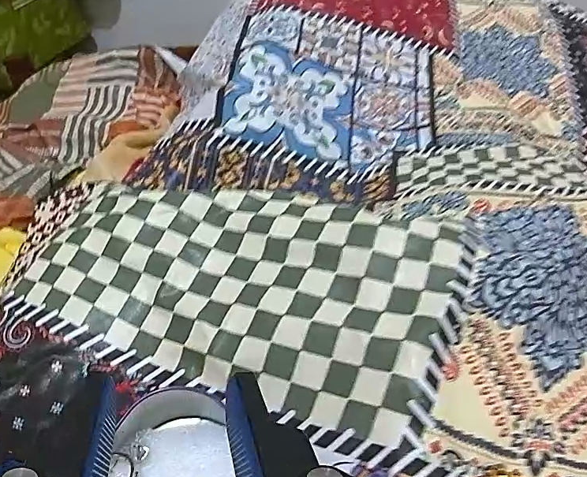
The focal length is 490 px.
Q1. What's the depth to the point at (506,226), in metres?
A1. 0.260

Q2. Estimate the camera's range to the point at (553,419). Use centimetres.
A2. 18.6

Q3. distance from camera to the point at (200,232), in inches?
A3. 10.8

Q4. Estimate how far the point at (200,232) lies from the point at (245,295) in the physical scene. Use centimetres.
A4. 5.3

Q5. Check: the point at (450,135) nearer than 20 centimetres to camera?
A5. no

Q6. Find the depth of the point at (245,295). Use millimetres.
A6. 244

